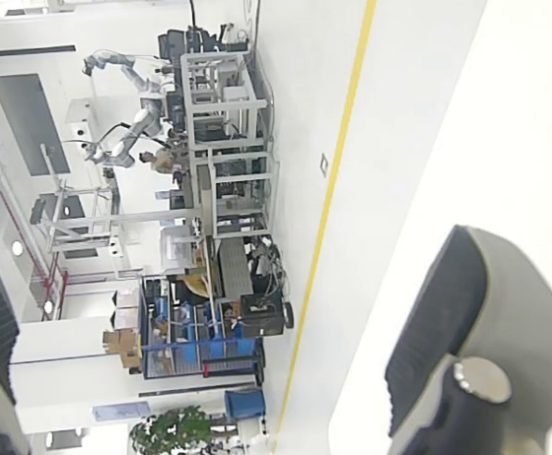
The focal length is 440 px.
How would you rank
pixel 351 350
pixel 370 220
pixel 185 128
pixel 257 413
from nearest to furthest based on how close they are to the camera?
pixel 370 220, pixel 351 350, pixel 185 128, pixel 257 413

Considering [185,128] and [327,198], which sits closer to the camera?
[327,198]

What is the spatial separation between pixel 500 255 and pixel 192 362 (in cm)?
578.4

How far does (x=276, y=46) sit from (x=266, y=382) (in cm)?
388.7

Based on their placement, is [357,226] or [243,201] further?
[243,201]

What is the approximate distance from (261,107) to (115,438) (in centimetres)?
596.5

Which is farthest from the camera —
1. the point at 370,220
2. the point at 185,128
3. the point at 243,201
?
the point at 243,201

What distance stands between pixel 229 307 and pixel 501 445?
4.702 m

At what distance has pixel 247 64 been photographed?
14.792 ft

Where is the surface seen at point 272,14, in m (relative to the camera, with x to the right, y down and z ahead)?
(-0.063, -1.815, 3.747)

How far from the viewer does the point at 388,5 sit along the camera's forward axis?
6.329ft

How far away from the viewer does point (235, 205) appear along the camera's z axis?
4.639 metres

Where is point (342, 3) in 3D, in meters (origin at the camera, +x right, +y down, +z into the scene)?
(0.321, -1.170, 2.357)

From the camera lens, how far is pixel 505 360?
0.278 feet

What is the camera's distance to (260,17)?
416.2 centimetres

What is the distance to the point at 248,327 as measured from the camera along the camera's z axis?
437.9 centimetres

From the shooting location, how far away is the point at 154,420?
5.663 meters

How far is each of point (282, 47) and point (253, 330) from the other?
2638 millimetres

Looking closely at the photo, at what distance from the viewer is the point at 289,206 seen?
380.5 cm

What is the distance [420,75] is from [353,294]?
1.288 meters

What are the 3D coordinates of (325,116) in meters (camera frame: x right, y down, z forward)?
(0.276, -0.685, 2.786)

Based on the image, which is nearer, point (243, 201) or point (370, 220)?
point (370, 220)

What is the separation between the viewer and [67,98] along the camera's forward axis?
639.0 cm
